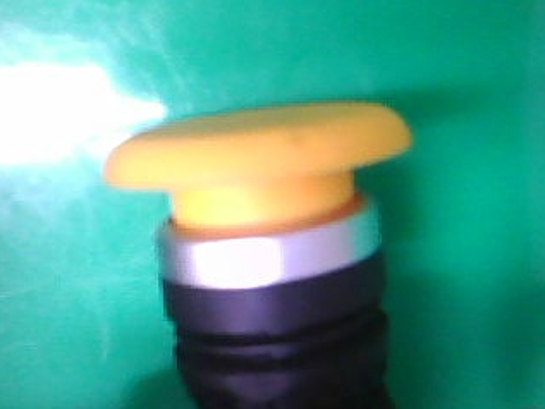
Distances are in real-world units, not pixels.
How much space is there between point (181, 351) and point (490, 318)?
0.183 feet

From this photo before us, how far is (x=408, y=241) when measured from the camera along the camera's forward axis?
0.13m

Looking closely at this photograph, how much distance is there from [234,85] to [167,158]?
0.03 meters

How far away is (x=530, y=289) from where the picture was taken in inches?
5.38

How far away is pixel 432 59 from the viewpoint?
0.426 feet

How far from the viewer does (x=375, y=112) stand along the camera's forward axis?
102 millimetres

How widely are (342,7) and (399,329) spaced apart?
0.05m

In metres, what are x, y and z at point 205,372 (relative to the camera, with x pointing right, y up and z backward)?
(-0.008, -0.020, -0.102)

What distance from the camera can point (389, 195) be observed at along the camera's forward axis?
0.13 meters

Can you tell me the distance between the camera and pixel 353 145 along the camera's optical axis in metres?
0.10

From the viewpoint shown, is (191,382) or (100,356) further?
(100,356)

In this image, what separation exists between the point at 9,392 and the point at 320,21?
7.5cm

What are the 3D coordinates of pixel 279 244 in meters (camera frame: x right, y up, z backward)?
(0.001, -0.005, -0.097)

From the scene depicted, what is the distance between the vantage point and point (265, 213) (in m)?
0.10

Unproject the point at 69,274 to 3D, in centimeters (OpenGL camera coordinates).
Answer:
(-3.1, -1.1, -13.2)

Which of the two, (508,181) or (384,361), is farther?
(508,181)

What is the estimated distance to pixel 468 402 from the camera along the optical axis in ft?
0.45

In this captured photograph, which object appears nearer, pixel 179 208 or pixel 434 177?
pixel 179 208

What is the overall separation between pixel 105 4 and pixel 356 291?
0.06m

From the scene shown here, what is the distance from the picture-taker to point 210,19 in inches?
5.00

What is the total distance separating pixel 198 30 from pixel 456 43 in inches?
1.53
